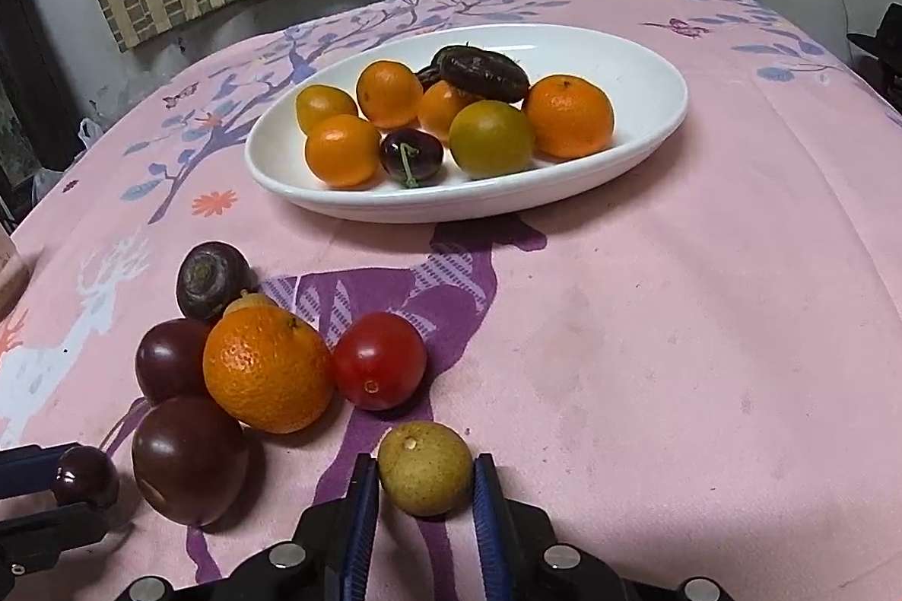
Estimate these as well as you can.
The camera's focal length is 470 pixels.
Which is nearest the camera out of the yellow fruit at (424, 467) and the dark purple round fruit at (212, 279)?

The yellow fruit.

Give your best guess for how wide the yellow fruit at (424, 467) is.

0.9 in.

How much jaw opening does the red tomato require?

1.1 in.

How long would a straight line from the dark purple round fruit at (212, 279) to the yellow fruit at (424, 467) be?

5.2 in.

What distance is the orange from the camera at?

5.1 in.

